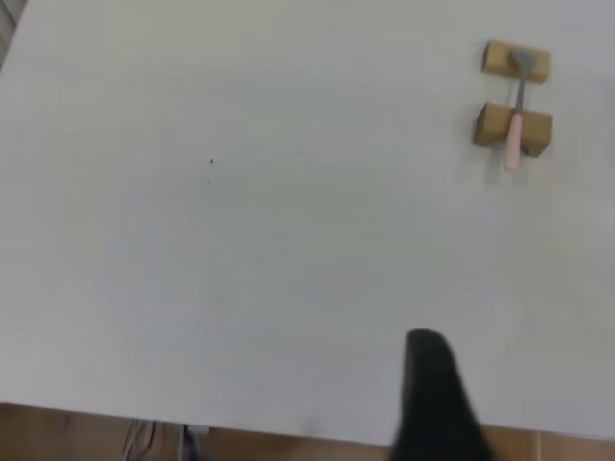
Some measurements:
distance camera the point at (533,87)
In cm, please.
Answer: 56.5 centimeters
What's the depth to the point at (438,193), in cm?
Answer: 52.5 centimeters
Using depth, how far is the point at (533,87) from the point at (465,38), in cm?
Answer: 8.2 centimeters
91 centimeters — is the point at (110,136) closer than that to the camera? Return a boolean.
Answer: true
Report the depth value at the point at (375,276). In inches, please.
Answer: 19.6 inches
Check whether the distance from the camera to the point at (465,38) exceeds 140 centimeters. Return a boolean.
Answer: false
